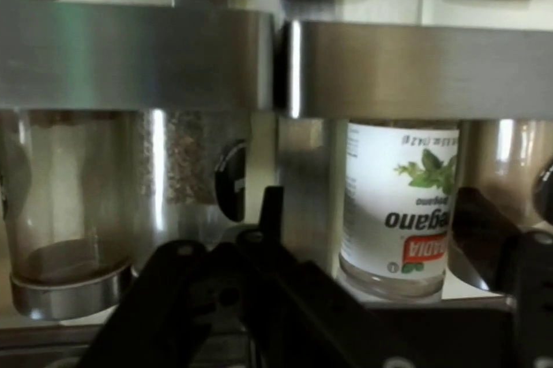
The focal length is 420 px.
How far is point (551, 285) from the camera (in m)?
0.093
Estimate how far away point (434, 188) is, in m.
0.157
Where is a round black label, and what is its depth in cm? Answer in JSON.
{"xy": [552, 184], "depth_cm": 16.8}
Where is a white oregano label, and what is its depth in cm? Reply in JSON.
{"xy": [401, 159], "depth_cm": 15.5}
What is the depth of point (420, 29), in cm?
11.0
